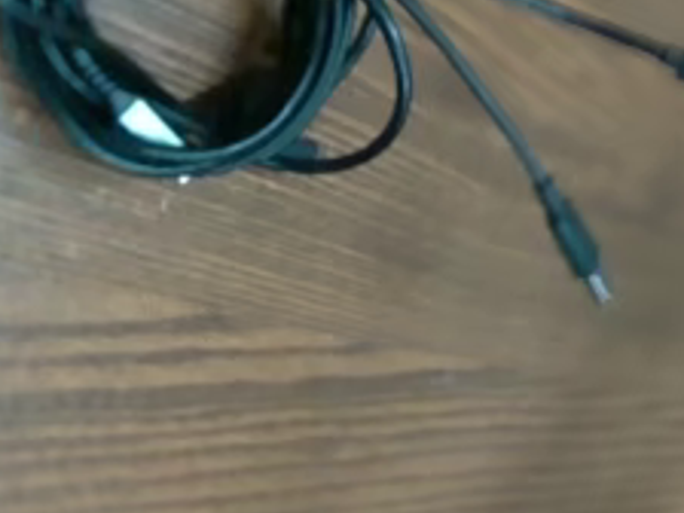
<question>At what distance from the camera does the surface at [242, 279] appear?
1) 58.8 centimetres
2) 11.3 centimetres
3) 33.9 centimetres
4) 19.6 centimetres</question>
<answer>3) 33.9 centimetres</answer>
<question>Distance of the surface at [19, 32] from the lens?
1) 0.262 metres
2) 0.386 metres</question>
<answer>1) 0.262 metres</answer>
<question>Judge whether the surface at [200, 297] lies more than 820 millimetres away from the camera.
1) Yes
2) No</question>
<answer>2) No</answer>
